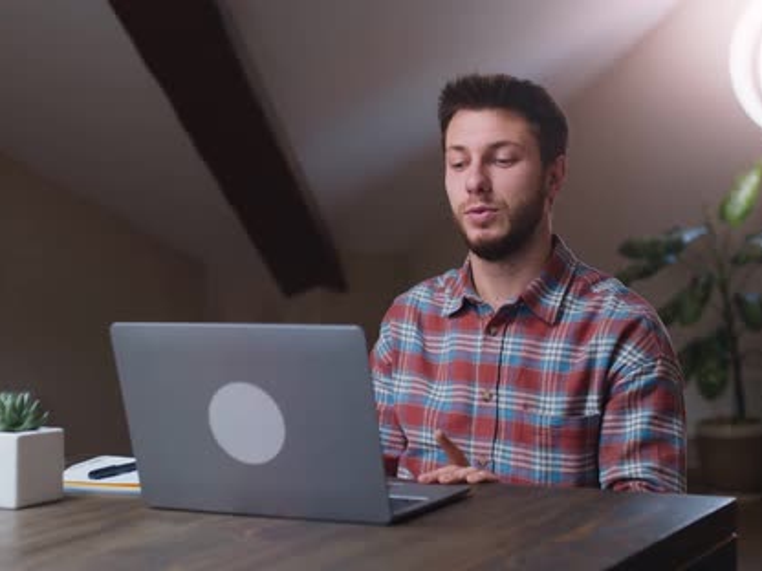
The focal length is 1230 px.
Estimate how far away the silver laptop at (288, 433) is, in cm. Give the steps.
Edges: (140, 485), (468, 489)
Actual size ~ 36.6 cm
Size in pixels = sqrt((468 - 140)**2 + (489 - 485)**2) = 328 px
Depth = focal length * actual size / size in pixels = 1230 * 36.6 / 328 = 137.2 cm
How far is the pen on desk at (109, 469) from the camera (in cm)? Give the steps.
Edges: (87, 476), (136, 466)
Actual size ~ 6.9 cm
Size in pixels = sqrt((136 - 87)**2 + (476 - 466)**2) = 50 px
Depth = focal length * actual size / size in pixels = 1230 * 6.9 / 50 = 169.7 cm
